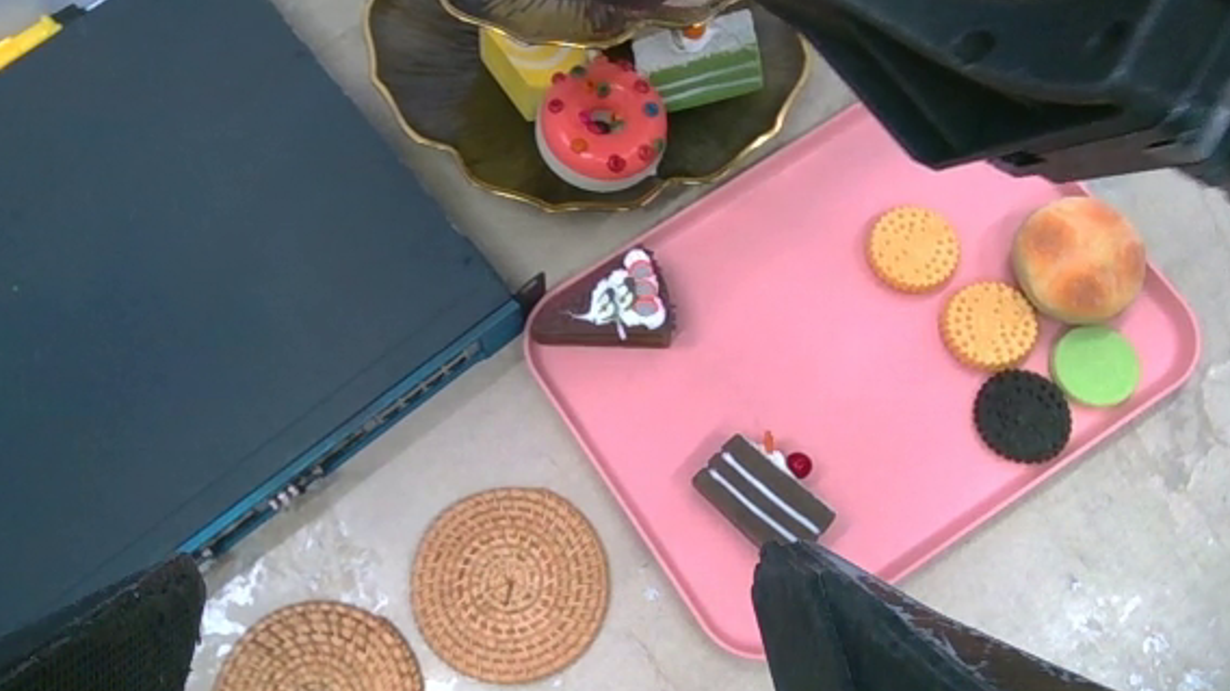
(1) If the green macaron at pixel (1096, 364) tows the red donut at pixel (603, 118) behind it, which way is the pair heading in the image, left or right?
Solution: right
(2) Trading the positions of the green macaron at pixel (1096, 364) and the red donut at pixel (603, 118), which of them, the red donut at pixel (603, 118) or the green macaron at pixel (1096, 364), moves to the left?
Solution: the green macaron
(3) If the image is split into two equal columns numbered 0 and 1 from the left, which holds the pink tray at pixel (823, 356), column 1 or column 0?
Solution: column 1
